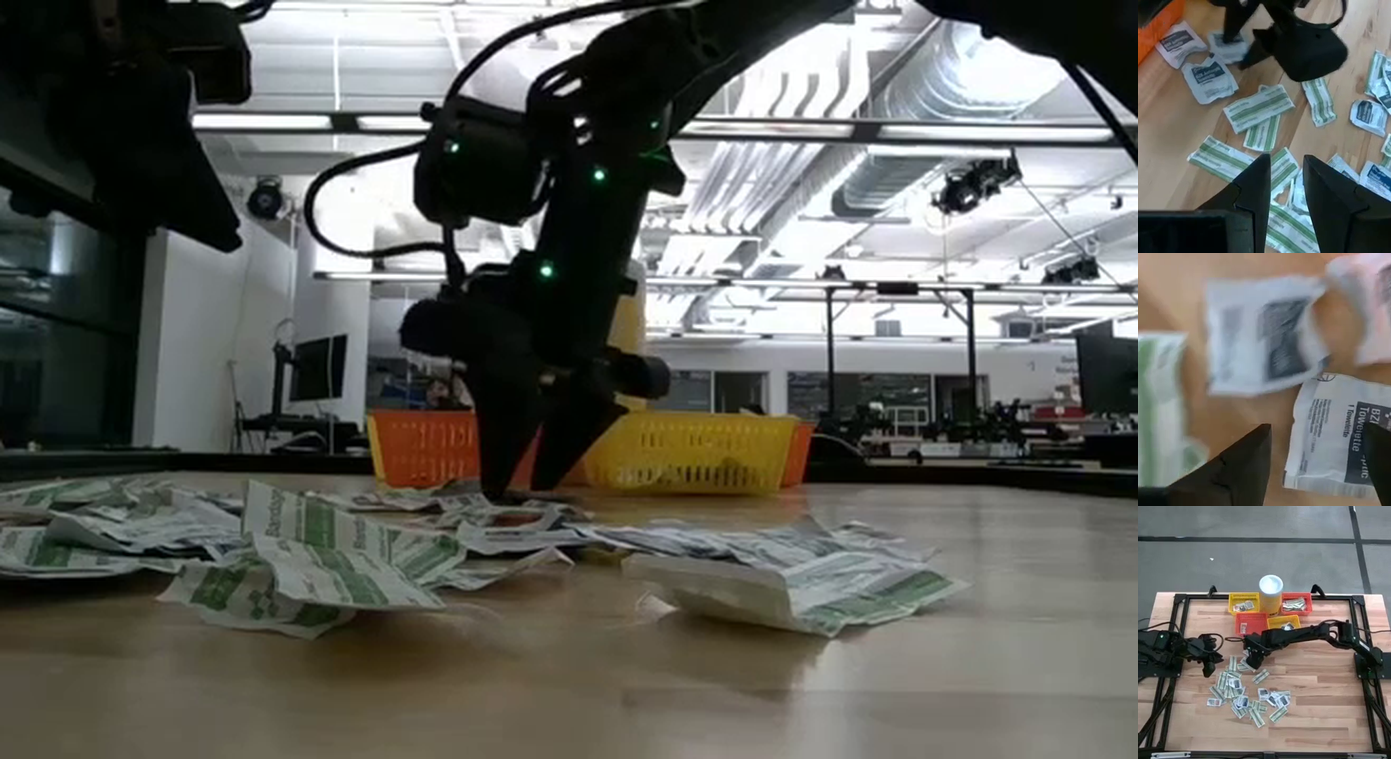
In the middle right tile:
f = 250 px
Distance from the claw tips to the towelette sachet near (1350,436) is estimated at 1.4 centimetres.
